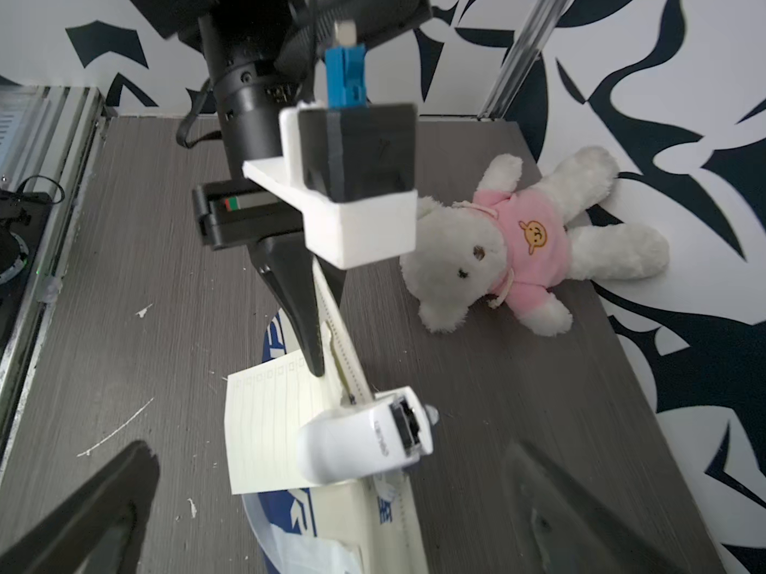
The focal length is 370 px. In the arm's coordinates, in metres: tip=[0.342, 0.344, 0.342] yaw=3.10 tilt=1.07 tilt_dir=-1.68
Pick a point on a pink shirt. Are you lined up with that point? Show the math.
Pink shirt: pixel (530, 223)
Spot straight below the gripper: (323, 480)
Gap right in the image: about 0.254 m
Gap up in the image: about 0.269 m
Image right, in the arm's axes = (cos(yaw), sin(yaw)) = (cos(3.10), sin(3.10)) = (-0.999, 0.042)
Image up, in the arm's axes = (-sin(yaw), cos(yaw)) = (-0.042, -0.999)
Move = gap right * image right + gap up * image up = 0.254 * (-0.999, 0.042) + 0.269 * (-0.042, -0.999) = (-0.265, -0.258) m
Target = tip + move = (0.342, 0.344) + (-0.265, -0.258) = (0.077, 0.086) m
Length of the move = sqrt((-0.265)^2 + (-0.258)^2) = 0.370 m
Lined up (within 0.02 m)? 0.370 >= 0.02, so no
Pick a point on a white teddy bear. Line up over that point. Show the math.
White teddy bear: pixel (497, 245)
Spot straight below the gripper: (323, 480)
Gap right in the image: about 0.198 m
Gap up in the image: about 0.226 m
Image right, in the arm's axes = (cos(yaw), sin(yaw)) = (cos(3.10), sin(3.10)) = (-0.999, 0.042)
Image up, in the arm's axes = (-sin(yaw), cos(yaw)) = (-0.042, -0.999)
Move = gap right * image right + gap up * image up = 0.198 * (-0.999, 0.042) + 0.226 * (-0.042, -0.999) = (-0.207, -0.217) m
Target = tip + move = (0.342, 0.344) + (-0.207, -0.217) = (0.135, 0.127) m
Length of the move = sqrt((-0.207)^2 + (-0.217)^2) = 0.300 m
Lined up before moving (within 0.02 m)? 0.300 >= 0.02, so no
